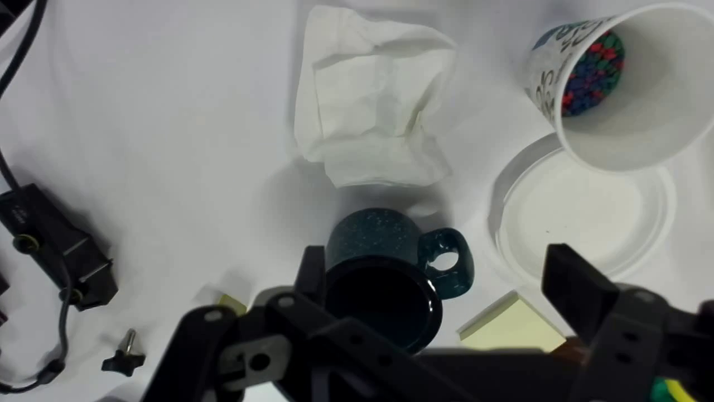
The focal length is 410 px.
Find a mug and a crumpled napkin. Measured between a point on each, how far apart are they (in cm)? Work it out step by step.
Mug: pixel (372, 237), depth ≈ 31.3 cm
Crumpled napkin: pixel (380, 106), depth ≈ 33.0 cm
Difference in the image plane ≈ 10.4 cm
Depth difference = 33.0 − 31.3 = 1.7 cm
Straight-line distance = √(difference in the image plane² + depth difference²) = √(10.4² + 1.7²) = 10.5 cm
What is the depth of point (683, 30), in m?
0.218
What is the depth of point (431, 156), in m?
0.329
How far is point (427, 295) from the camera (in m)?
0.295
